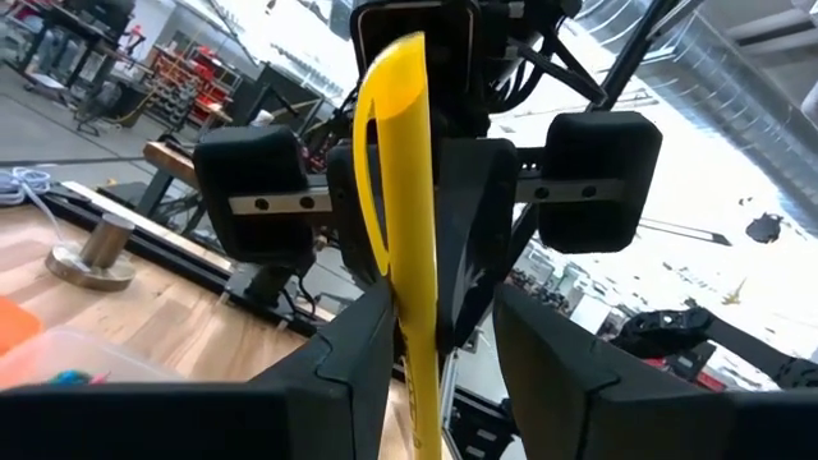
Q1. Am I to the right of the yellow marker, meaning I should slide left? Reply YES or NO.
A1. YES

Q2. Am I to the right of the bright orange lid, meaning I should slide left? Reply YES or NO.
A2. YES

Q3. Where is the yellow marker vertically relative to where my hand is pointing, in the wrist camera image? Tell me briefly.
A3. About 53 millimetres up.

